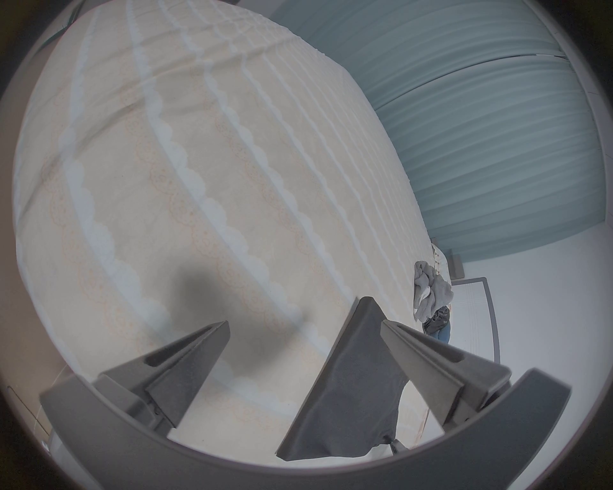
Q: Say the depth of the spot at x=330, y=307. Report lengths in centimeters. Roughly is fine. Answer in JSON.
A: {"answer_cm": 19}
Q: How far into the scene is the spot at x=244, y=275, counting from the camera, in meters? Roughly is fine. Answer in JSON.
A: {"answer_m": 0.12}
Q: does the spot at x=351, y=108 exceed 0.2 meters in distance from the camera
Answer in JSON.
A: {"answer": true}
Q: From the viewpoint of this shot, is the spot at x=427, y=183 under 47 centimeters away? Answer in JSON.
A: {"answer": false}
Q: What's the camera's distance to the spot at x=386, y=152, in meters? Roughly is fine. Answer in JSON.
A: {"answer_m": 0.63}
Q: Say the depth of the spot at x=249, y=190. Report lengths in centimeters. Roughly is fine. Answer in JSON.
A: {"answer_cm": 14}
